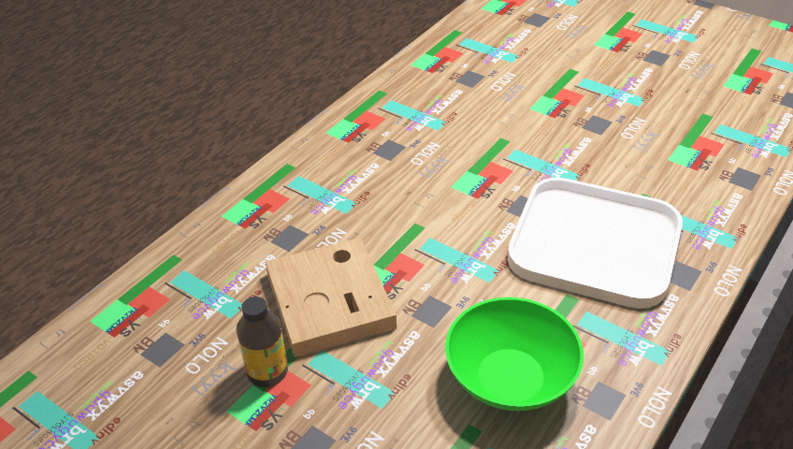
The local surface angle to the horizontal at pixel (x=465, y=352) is 48 deg.
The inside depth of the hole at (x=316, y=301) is 0.004 m.
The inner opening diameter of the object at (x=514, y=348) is 0.163 m.
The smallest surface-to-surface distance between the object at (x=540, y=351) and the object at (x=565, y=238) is 0.094 m.
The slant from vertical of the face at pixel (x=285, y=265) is 90 deg.
